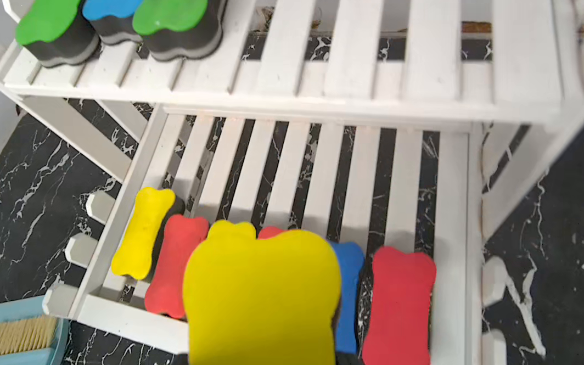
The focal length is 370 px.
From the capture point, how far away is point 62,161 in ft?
1.798

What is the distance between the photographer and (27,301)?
45.8 cm

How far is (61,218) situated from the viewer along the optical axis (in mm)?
508

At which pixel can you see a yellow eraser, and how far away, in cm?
(262, 341), 8.9 cm

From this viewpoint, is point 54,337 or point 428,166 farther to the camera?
point 54,337

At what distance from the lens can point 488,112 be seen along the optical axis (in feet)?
0.457

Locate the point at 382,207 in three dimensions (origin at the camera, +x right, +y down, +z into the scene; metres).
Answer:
(0.069, 0.018, 0.296)

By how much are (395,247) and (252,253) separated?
0.193m

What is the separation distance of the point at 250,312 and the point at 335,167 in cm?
22.1

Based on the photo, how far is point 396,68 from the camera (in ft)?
0.494

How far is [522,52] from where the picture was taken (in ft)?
0.456

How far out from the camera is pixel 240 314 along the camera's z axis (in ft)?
0.299

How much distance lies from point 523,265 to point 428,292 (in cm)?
19.1

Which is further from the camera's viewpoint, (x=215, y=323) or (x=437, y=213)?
(x=437, y=213)

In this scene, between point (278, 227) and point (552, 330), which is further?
point (552, 330)

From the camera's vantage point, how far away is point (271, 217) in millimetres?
297

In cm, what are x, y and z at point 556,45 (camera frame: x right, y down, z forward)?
(9.5, -4.7, 13.8)

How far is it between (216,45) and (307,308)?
4.97 inches
